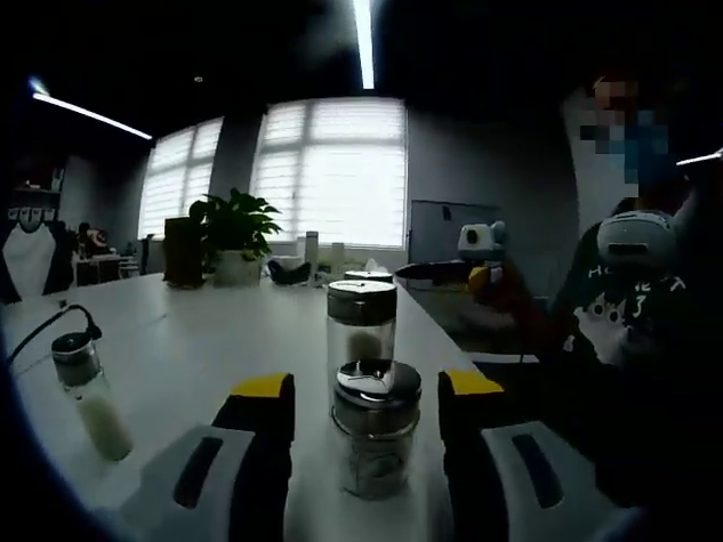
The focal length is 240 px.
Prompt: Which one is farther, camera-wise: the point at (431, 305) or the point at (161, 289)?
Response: That would be the point at (431, 305).

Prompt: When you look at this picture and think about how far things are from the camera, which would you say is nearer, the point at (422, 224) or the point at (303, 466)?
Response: The closer one is the point at (303, 466).

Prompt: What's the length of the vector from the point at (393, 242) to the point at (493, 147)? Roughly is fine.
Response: approx 1.6 metres

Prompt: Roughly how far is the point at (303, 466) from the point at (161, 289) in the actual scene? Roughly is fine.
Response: Looks like 0.8 metres.

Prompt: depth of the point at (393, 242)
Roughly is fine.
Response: Roughly 2.4 metres from the viewpoint.

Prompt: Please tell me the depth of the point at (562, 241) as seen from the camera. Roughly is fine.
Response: Maybe 2.1 metres.

